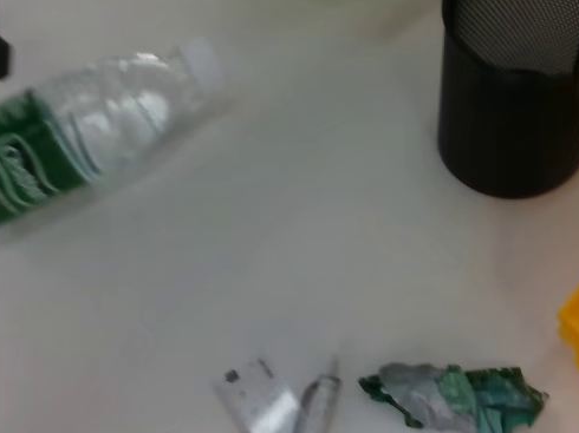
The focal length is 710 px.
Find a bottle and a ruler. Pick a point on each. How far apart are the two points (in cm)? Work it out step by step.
Bottle: at (45, 143), depth: about 37.5 cm
Ruler: at (258, 400), depth: about 34.8 cm
Difference across the image: about 17.1 cm
Depth difference = 37.5 - 34.8 = 2.7 cm
Total distance = sqrt(difference across the image^2 + depth difference^2) = sqrt(17.1^2 + 2.7^2) = 17.3 cm
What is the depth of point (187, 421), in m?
0.35
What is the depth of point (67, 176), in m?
0.39
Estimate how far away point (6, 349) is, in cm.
37.8
